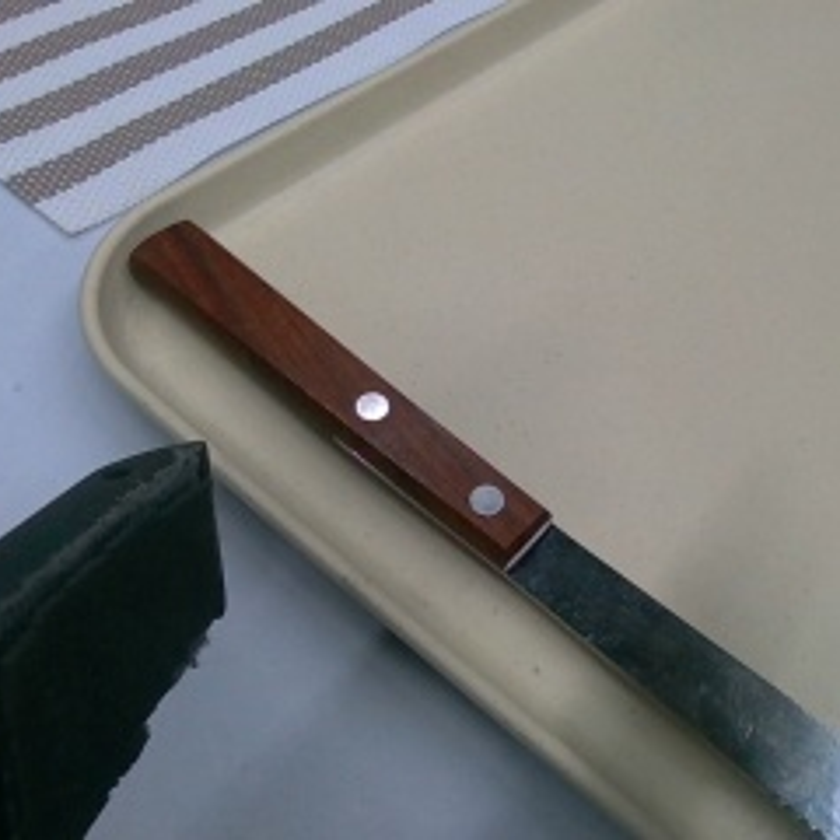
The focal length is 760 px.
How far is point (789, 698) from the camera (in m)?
0.123
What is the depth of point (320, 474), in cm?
14.0
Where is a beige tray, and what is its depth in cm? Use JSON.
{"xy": [754, 250], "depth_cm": 19.2}
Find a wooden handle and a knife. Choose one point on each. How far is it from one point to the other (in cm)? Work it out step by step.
Wooden handle: pixel (358, 411), depth ≈ 13.7 cm
Knife: pixel (824, 778), depth ≈ 11.8 cm
Gap across the image ≈ 9.6 cm
Depth gap = 13.7 - 11.8 = 1.9 cm
Distance = sqrt(gap across the image^2 + depth gap^2) = sqrt(9.6^2 + 1.9^2) = 9.8 cm
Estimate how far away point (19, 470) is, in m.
0.137
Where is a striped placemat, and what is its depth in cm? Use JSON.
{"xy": [92, 96], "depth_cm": 19.4}
